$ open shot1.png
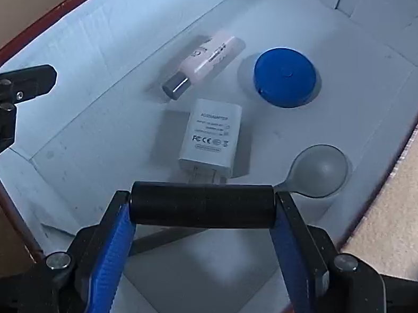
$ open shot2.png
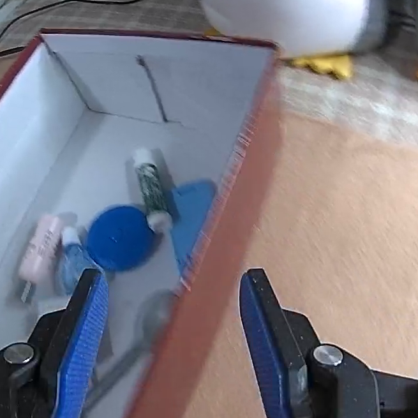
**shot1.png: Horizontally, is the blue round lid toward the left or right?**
right

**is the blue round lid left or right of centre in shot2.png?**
left

